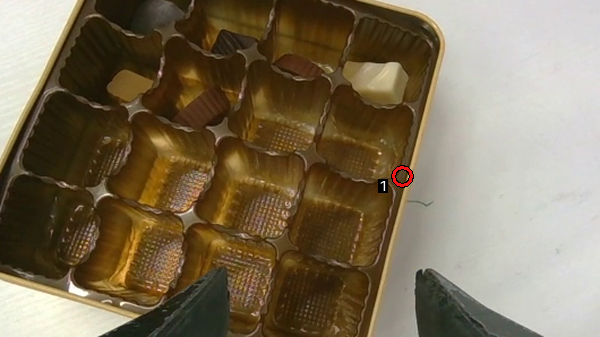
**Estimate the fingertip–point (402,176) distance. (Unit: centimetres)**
9.3 centimeters

